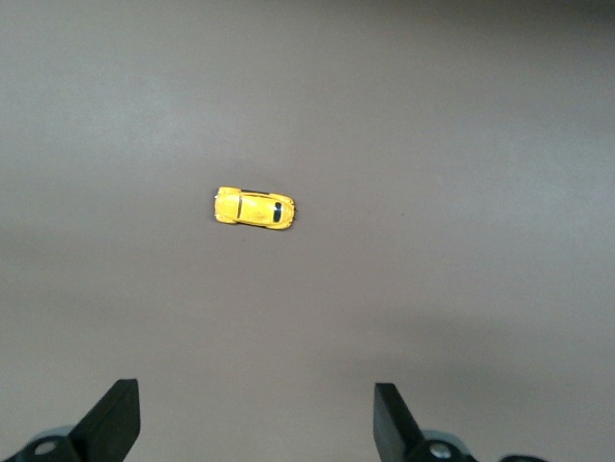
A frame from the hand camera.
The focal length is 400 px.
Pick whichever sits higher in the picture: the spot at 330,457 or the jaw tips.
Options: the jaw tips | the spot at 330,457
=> the jaw tips
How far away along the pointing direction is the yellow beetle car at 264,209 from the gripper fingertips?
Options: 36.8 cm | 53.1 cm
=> 36.8 cm
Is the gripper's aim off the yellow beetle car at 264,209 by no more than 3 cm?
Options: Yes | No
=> No
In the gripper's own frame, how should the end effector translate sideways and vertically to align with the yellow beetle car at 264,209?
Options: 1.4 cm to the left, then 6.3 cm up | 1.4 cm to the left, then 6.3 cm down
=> 1.4 cm to the left, then 6.3 cm up
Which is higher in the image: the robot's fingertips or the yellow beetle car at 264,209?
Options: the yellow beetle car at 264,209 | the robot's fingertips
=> the yellow beetle car at 264,209
